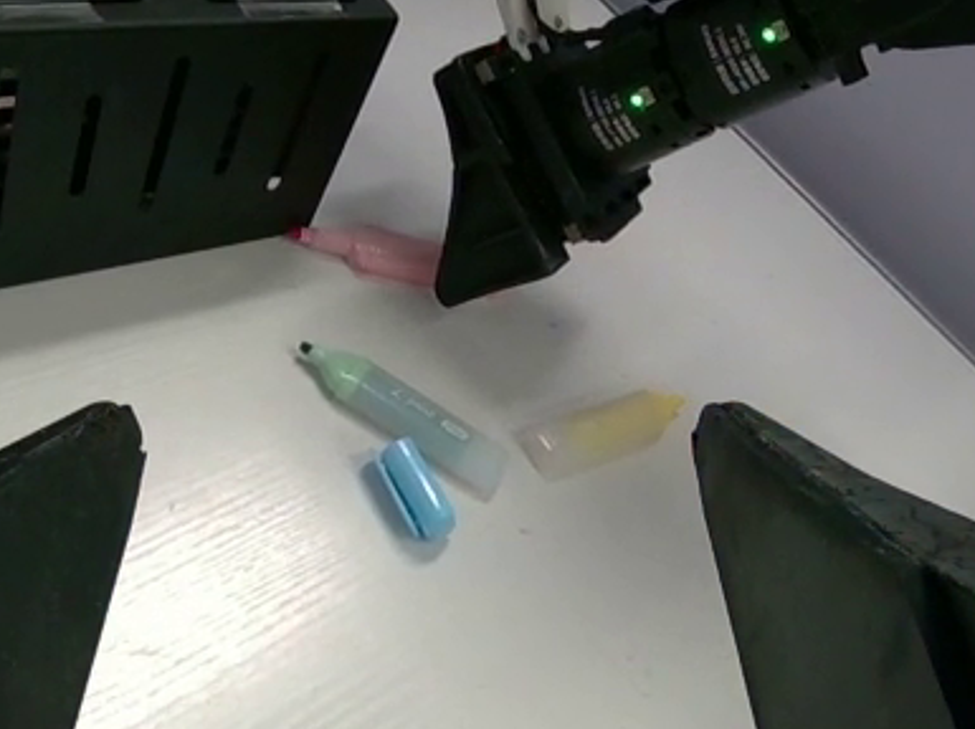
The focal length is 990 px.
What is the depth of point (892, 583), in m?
0.08
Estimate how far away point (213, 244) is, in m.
0.45
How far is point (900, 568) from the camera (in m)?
0.08
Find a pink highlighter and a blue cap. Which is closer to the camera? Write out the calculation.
Pink highlighter: at (381, 254), depth ≈ 48.9 cm
Blue cap: at (414, 489), depth ≈ 39.5 cm
Comparison: 39.5 < 48.9
Closer to the camera: blue cap
